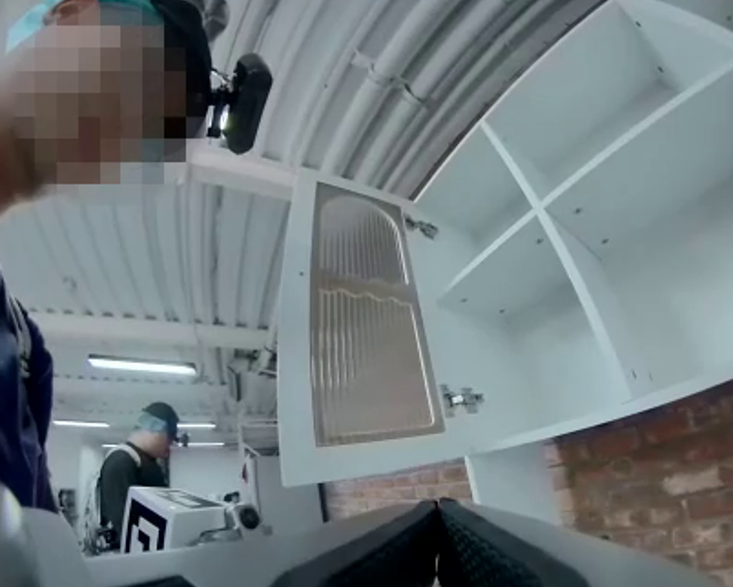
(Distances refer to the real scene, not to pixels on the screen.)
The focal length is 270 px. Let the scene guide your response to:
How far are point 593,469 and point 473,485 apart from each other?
1.066 feet

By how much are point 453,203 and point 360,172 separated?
0.738 metres

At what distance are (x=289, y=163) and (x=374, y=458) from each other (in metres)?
1.745

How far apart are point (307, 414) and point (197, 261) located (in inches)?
91.73

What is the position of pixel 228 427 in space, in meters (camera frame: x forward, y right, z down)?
(4.940, -2.798, 2.418)

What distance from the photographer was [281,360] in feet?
1.302

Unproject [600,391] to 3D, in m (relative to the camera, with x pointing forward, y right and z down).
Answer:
(0.383, 0.448, 0.173)

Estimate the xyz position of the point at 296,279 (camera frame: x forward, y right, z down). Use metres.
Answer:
(0.484, -0.118, -0.024)

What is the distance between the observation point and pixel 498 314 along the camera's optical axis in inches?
24.34

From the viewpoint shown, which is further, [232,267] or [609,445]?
[232,267]

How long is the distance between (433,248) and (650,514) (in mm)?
786

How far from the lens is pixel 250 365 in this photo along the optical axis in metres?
3.524

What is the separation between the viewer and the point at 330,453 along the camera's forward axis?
342mm

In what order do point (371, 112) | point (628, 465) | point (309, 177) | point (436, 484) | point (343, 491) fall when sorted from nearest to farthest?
point (628, 465), point (309, 177), point (436, 484), point (371, 112), point (343, 491)

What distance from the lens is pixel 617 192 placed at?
320 millimetres

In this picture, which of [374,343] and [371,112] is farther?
[371,112]

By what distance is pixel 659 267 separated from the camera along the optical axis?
33.1 cm

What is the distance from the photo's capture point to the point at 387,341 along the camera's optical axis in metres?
0.474

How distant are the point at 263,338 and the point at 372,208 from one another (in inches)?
113.87

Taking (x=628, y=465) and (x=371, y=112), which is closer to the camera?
(x=628, y=465)

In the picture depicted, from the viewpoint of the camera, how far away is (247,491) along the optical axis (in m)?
1.938

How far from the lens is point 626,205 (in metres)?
0.335

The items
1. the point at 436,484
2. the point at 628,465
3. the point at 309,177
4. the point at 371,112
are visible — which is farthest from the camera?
the point at 371,112
